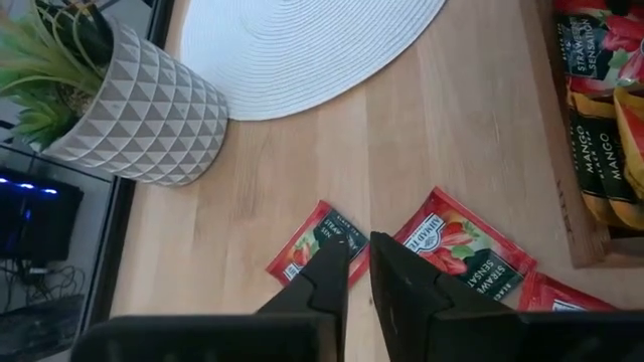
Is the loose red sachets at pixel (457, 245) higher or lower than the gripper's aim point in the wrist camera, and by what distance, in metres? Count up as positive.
-0.05
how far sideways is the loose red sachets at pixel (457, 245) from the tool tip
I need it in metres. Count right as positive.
0.08
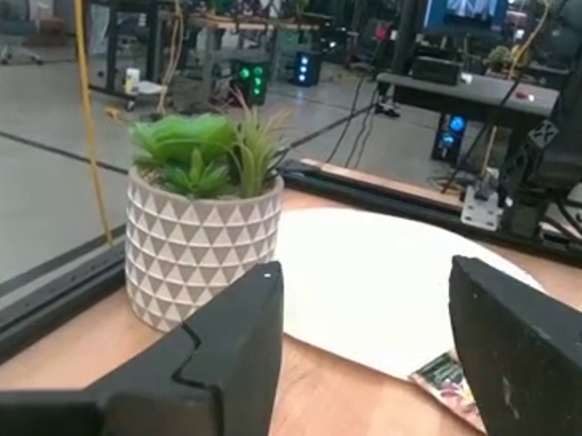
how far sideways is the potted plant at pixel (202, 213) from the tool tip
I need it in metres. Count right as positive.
-0.09
